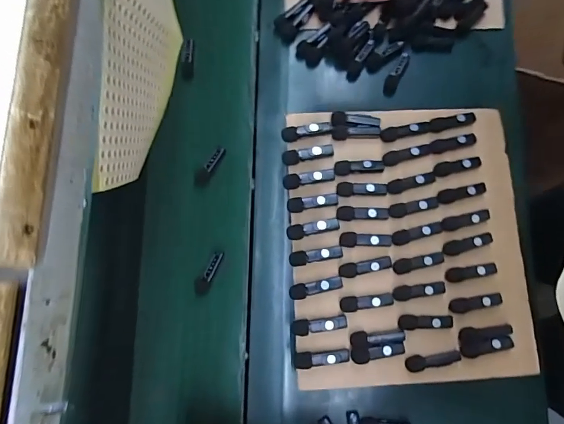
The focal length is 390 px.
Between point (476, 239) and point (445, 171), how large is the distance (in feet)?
0.317

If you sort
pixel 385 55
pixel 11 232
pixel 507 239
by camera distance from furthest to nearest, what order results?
pixel 385 55, pixel 507 239, pixel 11 232

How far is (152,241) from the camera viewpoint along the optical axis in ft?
1.913

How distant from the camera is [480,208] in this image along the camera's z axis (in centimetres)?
49.1

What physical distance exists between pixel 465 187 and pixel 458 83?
21.3cm

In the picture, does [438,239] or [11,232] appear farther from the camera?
[438,239]

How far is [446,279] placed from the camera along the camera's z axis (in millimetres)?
474

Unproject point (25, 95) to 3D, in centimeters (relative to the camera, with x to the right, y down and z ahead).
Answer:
(-7.9, -3.6, 13.0)

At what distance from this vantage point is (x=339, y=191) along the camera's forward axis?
0.498 metres

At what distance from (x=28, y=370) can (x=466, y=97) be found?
0.657 m

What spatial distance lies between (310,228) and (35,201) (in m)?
0.376

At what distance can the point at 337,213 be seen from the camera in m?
0.492

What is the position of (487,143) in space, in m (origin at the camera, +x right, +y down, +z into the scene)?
(0.276, -0.091, 0.509)

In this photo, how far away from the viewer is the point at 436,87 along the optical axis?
60.9 centimetres

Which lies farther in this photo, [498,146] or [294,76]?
[294,76]

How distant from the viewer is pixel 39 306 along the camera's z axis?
0.138 metres

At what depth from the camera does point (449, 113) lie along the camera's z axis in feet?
1.693

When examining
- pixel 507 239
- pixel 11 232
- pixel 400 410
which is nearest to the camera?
pixel 11 232

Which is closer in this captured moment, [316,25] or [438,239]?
[438,239]

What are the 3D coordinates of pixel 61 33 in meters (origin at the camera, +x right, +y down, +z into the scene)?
(-0.075, -0.061, 0.143)

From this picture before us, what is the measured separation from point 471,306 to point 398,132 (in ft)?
0.791

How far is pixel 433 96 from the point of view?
0.609 m

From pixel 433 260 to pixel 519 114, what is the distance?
34.2 cm
